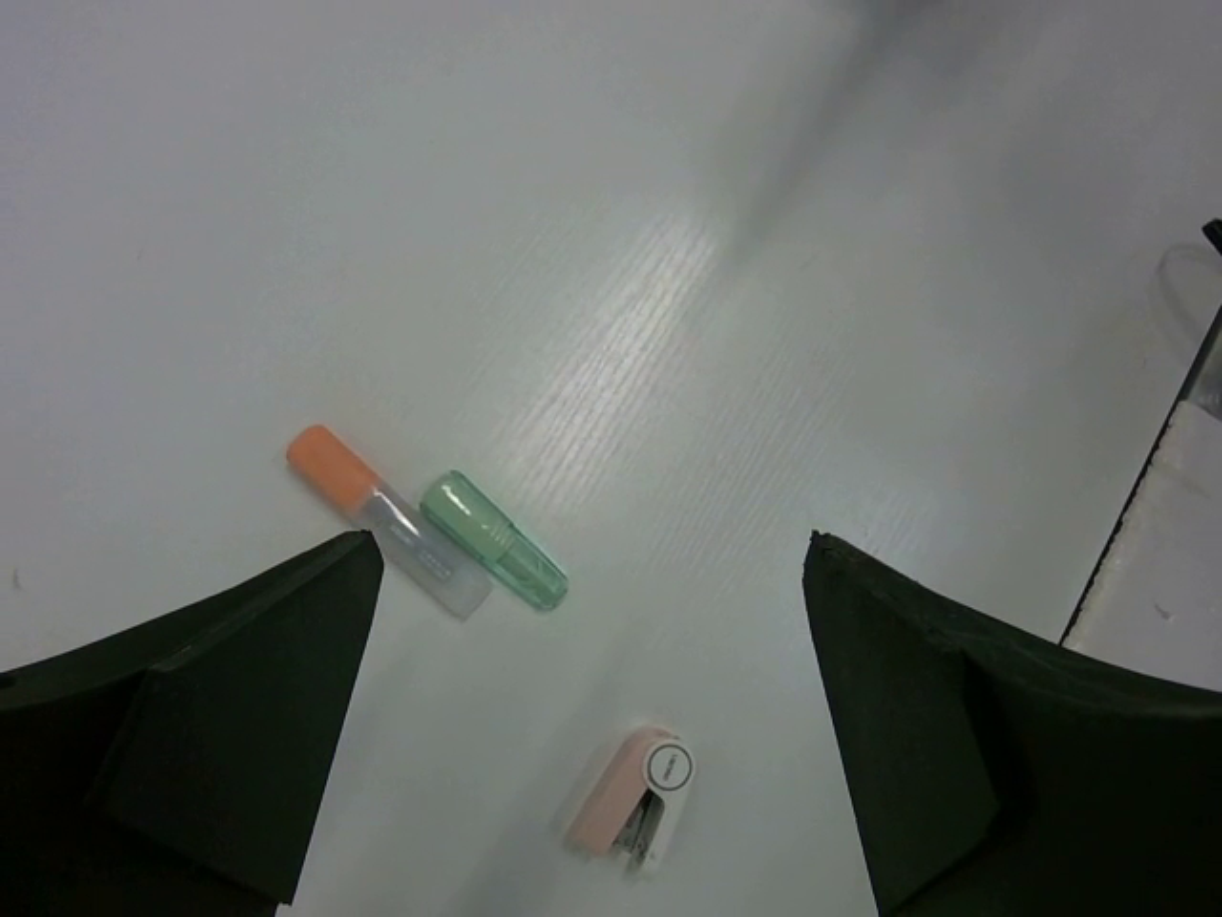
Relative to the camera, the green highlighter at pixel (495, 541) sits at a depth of 37 centimetres.
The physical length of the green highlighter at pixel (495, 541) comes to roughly 8 centimetres.
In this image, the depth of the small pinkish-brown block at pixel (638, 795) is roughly 35 centimetres.
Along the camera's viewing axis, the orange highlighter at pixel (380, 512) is 36 centimetres out.
